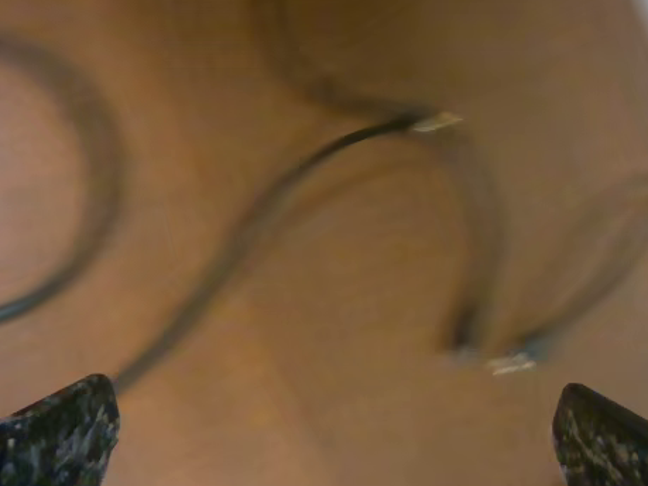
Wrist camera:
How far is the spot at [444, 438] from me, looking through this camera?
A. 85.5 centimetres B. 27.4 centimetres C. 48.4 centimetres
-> B
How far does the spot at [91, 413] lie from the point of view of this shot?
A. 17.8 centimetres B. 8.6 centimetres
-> B
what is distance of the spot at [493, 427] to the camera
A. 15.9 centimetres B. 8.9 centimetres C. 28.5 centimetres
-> C
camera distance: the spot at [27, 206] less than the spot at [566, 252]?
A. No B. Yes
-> B
